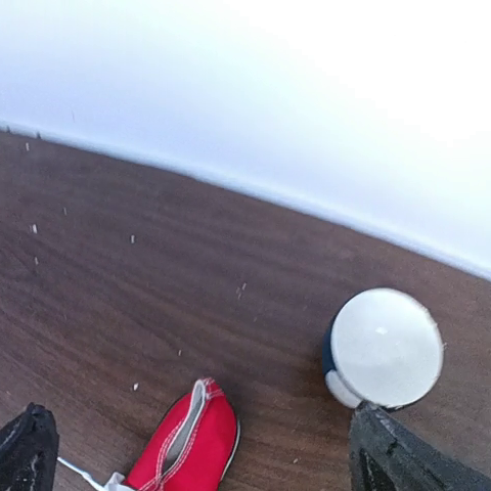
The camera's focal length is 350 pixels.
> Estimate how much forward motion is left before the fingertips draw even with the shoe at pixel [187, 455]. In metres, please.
0.076 metres ahead.
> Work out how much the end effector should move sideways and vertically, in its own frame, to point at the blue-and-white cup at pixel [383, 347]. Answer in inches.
To center the blue-and-white cup at pixel [383, 347] on the tool axis, the gripper moves 6.5 inches right and 4.3 inches down.
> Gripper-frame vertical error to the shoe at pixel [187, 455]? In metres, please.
In the tool frame, the vertical correction needed to align with the shoe at pixel [187, 455] is 0.140 metres down.
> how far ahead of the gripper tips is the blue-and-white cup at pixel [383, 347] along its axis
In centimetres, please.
Around 15.1 centimetres forward.
